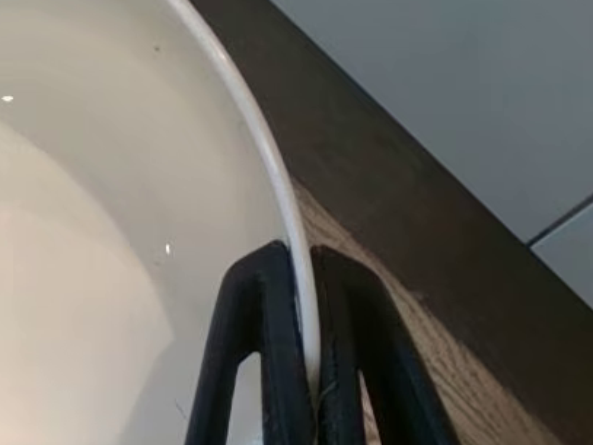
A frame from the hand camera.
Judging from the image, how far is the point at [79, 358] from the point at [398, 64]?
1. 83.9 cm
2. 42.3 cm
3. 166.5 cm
2
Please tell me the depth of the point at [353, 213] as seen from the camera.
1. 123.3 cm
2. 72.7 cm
2
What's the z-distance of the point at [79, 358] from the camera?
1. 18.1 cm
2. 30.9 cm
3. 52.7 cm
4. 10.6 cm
1
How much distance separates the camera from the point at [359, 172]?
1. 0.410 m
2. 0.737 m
2
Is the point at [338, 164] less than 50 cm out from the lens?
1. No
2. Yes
1
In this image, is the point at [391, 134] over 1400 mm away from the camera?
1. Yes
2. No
2
